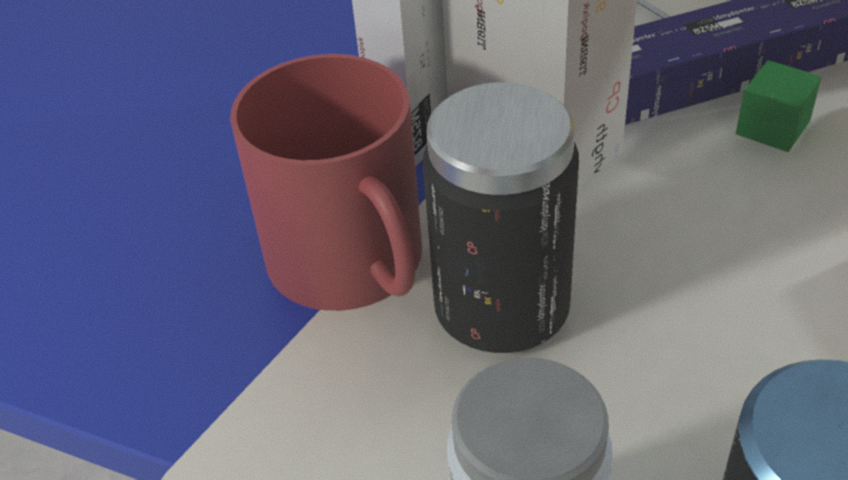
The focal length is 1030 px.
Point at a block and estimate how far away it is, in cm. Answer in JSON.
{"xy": [777, 105], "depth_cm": 61.7}
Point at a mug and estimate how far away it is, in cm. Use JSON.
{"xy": [336, 196], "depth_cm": 50.5}
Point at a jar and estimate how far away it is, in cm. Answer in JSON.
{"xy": [501, 215], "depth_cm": 45.9}
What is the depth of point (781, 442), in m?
0.360
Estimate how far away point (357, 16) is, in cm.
58.7
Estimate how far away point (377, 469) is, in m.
0.490
